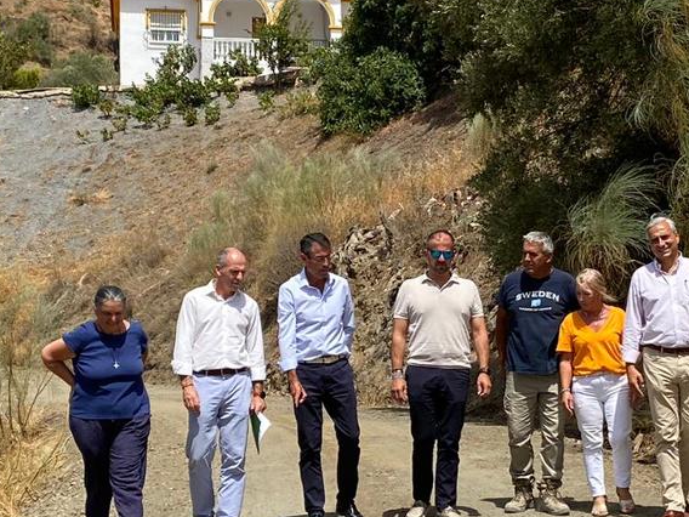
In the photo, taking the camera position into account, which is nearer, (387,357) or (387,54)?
(387,357)

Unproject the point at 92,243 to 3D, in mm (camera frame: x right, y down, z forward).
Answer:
(-7614, -493, 36964)

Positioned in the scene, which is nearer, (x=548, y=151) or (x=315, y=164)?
(x=548, y=151)

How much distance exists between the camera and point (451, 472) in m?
8.53

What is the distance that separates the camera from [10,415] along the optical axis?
15.4 metres

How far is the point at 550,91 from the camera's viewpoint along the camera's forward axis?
14300mm

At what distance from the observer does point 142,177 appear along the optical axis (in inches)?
1562

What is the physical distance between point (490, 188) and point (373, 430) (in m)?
3.59

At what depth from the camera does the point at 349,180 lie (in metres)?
26.7

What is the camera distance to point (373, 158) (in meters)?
30.0

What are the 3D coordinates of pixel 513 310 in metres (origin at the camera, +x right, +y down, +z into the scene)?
(1.25, 0.38, 8.59)

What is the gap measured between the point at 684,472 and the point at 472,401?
327 inches

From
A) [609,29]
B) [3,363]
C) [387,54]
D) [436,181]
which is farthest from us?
[387,54]

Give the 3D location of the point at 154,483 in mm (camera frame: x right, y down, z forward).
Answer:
(-1777, 2126, 11540)

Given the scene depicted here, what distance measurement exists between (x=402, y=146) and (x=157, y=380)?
407 inches

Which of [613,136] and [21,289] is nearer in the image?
[613,136]

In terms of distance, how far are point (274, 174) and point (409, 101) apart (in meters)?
8.44

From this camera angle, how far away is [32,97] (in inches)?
1824

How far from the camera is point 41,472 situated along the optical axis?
1282 cm

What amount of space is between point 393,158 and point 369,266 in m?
7.35

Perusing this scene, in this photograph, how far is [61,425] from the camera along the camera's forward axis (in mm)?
16725

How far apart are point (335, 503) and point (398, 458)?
2.58 m

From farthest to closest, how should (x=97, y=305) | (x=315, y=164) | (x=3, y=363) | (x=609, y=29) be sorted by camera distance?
1. (x=315, y=164)
2. (x=3, y=363)
3. (x=609, y=29)
4. (x=97, y=305)
